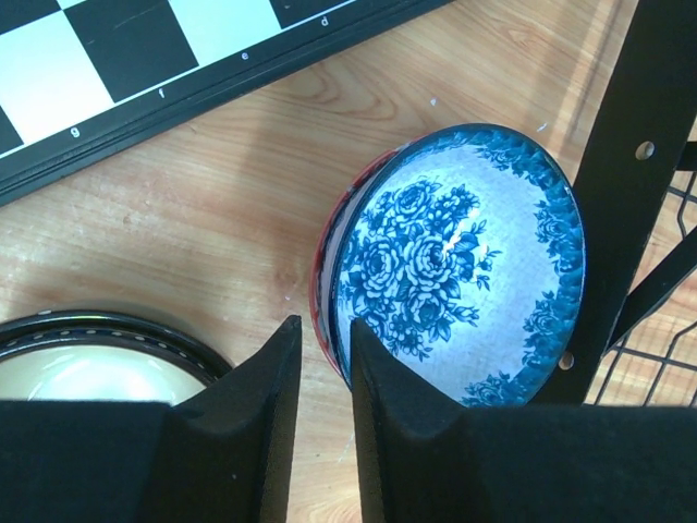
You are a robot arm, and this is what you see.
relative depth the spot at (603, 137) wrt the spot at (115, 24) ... 0.055 metres.
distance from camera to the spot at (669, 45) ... 0.204 metres.
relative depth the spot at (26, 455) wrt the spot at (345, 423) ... -0.224 metres.
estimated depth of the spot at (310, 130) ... 0.218 metres.
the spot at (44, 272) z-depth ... 0.196 metres.
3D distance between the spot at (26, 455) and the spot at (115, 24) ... 0.182 metres.
